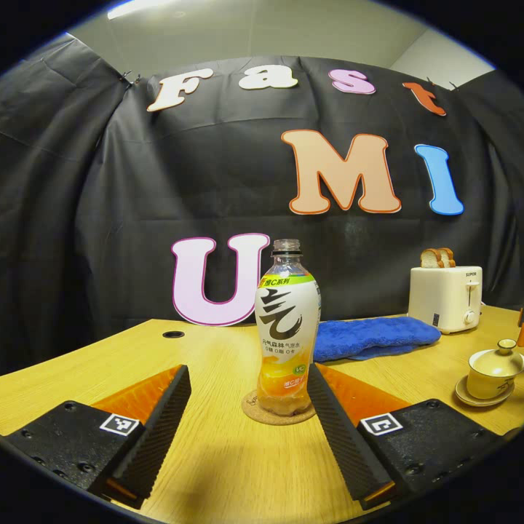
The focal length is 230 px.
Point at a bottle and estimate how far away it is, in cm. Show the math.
Location: (288, 300)
Opposite edges: (257, 327), (316, 327)
Size in pixels = 316 − 257 = 59 px
Actual size ≈ 5.4 cm
Distance from the camera = focal length × actual size / size in pixels = 230 × 5.4 / 59 = 21.1 cm
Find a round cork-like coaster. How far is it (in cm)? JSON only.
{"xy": [262, 415], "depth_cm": 21.1}
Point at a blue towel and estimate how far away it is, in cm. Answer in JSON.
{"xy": [365, 339], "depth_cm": 36.0}
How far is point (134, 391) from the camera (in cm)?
9.7
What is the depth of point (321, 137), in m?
0.60
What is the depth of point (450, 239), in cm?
58.0
